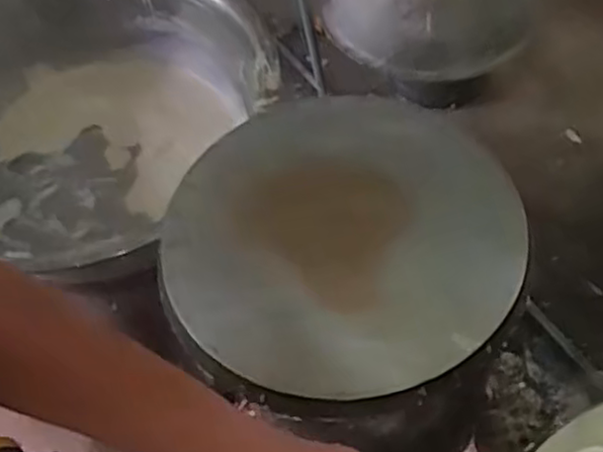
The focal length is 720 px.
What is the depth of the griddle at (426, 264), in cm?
79.9
